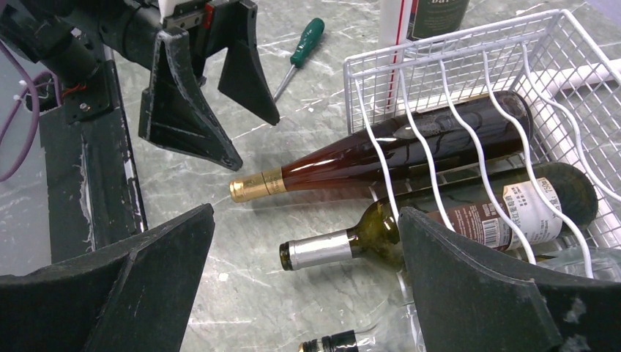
1. I wonder which is closer to the gripper fingertips, the gold foil cap at pixel (255, 186) or the green-handled screwdriver at pixel (313, 31). Answer in a sentence.
The gold foil cap is nearest.
2. Please report the left/right offset of the bottle at pixel (343, 165) from the gripper. Report lengths in cm. Answer in a sentence.
It comes to 3.4 centimeters right.
3. What is the projected distance from the fingertips to the bottle at pixel (343, 165) along the approach direction (cm)? Tell me briefly.
14.4 centimeters ahead.
